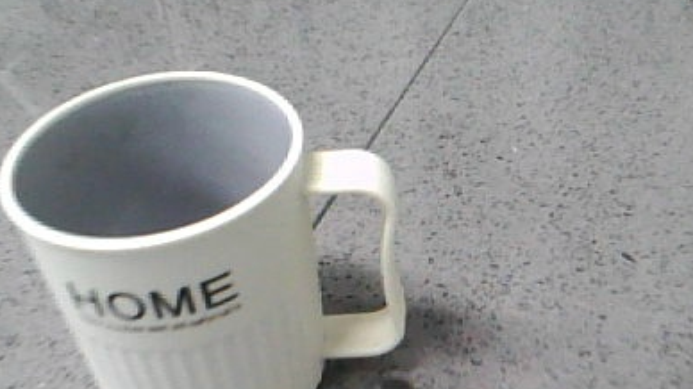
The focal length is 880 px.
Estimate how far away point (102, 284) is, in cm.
22.1
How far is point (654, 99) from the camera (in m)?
0.408
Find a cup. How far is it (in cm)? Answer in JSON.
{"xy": [158, 190], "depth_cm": 28.2}
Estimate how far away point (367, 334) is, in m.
0.293
